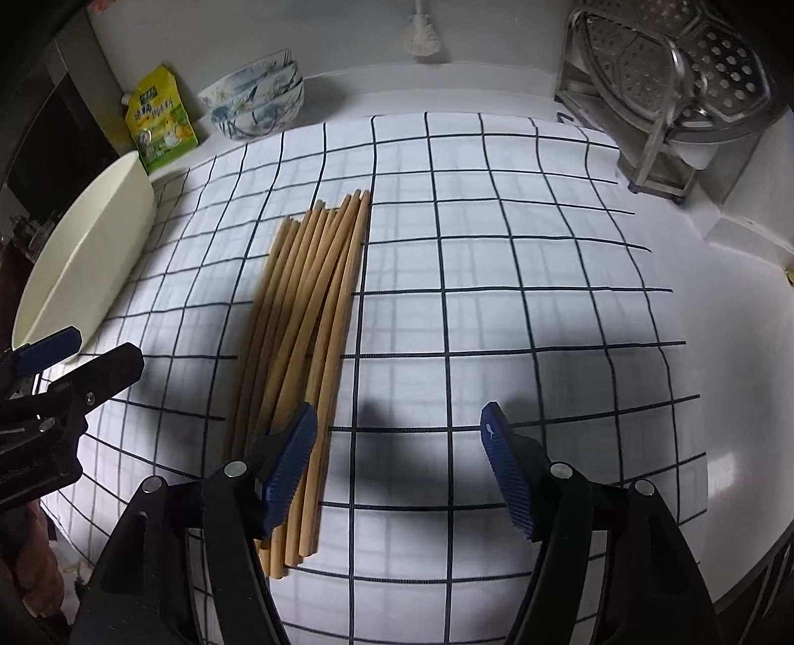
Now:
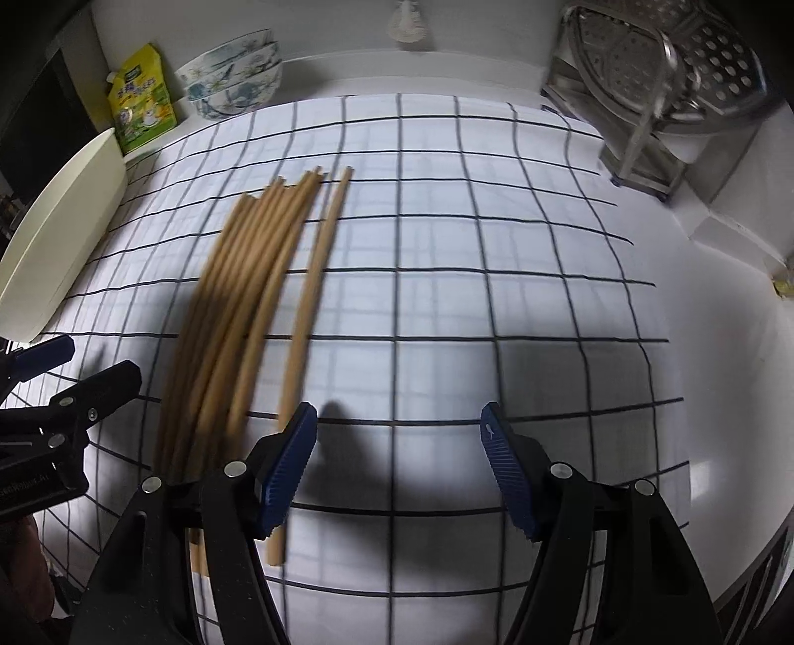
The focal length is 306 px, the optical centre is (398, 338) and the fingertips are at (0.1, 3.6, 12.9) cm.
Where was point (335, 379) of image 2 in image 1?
[395, 392]
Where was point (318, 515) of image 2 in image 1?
[385, 514]
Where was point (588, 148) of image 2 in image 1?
[606, 158]
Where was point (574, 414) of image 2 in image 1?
[603, 414]
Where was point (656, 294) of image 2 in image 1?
[674, 300]
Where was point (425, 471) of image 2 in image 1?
[477, 469]
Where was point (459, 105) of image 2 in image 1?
[483, 123]
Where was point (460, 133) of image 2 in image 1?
[487, 151]
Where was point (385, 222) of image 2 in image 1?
[428, 244]
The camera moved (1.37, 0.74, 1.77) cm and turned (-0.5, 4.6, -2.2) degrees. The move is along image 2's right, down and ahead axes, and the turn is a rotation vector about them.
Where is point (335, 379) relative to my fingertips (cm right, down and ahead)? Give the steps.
Match in image 1: (395, 392)
Lens distortion: small
With the camera's turn undone = (395, 392) rotated by (0.5, -4.6, 2.2) degrees = (368, 389)
Disparity in x = 368 - 335 = 33 px
Pixels from centre = 368 - 398 = -30 px
Depth = (focal length * move right - pixels from centre * move ahead) / disparity = (306 * 1.37 - (-30) * 1.77) / 33 = (419.22 - (-53.1)) / 33 = 472.32 / 33 = 14.3 cm
Right of the camera = (x - centre x) * depth / focal length = (335 - 398) * 14.3 / 306 = -2.9 cm
Down from the camera = (y - centre y) * depth / focal length = (379 - 338) * 14.3 / 306 = 1.9 cm
Offset = (right, down, depth) - fingertips = (-2.9, 1.9, 14.3) - (0.1, 3.6, 12.9) = (-3.0, -1.7, 1.4) cm
Would the fingertips close on that exact spot? no
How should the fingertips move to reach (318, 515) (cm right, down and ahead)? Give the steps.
Match in image 1: (385, 514)
Lens distortion: too large to triangulate
Estimated depth ~ 11.0 cm
Right of the camera ~ -3.4 cm
Down from the camera ~ 7.4 cm
Offset = (right, down, depth) - fingertips = (-3.4, 7.4, 11.0) - (0.1, 3.6, 12.9) = (-3.5, 3.8, -1.9) cm
Would the fingertips close on that exact spot? no
